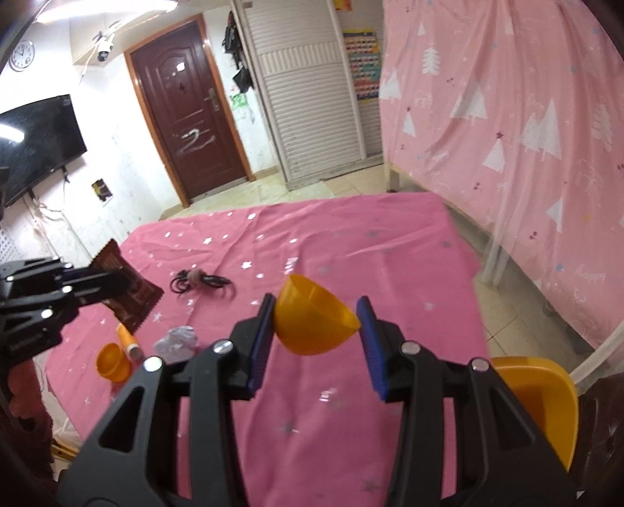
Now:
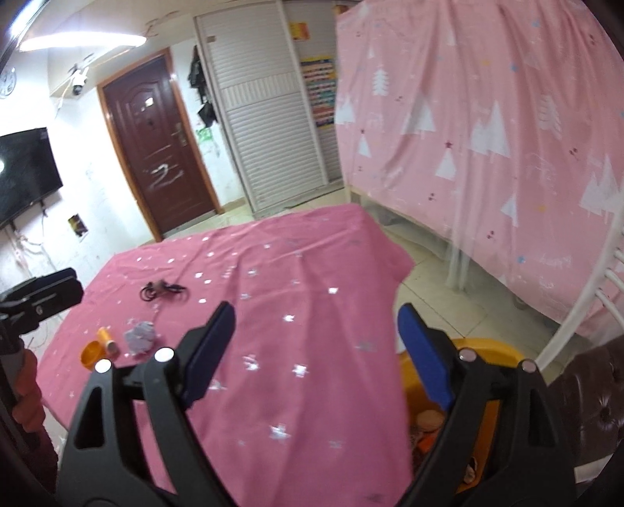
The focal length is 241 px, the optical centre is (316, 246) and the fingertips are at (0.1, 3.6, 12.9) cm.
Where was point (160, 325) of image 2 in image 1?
[200, 330]
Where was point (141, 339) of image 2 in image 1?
[180, 349]
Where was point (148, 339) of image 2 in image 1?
[189, 347]
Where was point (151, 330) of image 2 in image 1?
[192, 336]
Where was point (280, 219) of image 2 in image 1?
[348, 201]
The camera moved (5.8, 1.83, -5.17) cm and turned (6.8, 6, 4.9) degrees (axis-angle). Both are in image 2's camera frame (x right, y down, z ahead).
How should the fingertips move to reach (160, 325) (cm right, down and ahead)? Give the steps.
In image 1: (200, 330)
Lens distortion: too large to triangulate
Depth by eye: about 22.1 cm
Right of the camera: about -17.8 cm
Down from the camera: about 9.0 cm
Offset = (right, down, depth) - fingertips = (-17.8, 9.0, 22.1) - (0.1, 3.6, 12.9) = (-17.9, 5.4, 9.2) cm
Between the fingers? no
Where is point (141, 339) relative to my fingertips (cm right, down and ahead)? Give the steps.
In image 1: (180, 349)
Lens distortion: significant, but it mostly cancels in the depth
With the camera's turn undone = (180, 349) rotated by (-6.8, -6, -4.9) degrees = (146, 408)
Disparity in y = 408 - 339 = 69 px
Pixels from centre = 408 - 246 = 162 px
Depth = (focal length * move down - pixels from centre * move ahead) / disparity = (241 * 1.83 - 162 * (-5.17)) / 69 = (441.03 - (-837.54)) / 69 = 1278.57 / 69 = 18.5 cm
Right of the camera: about -18.1 cm
Down from the camera: about 9.6 cm
Offset = (right, down, depth) - fingertips = (-18.1, 9.6, 18.5) - (0.1, 3.6, 12.9) = (-18.2, 6.0, 5.6) cm
Between the fingers? no
